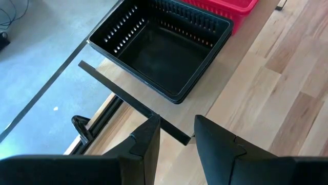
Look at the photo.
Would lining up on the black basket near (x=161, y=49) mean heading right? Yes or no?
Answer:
no
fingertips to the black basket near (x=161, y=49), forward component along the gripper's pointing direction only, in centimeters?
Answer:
roughly 17.5 centimeters
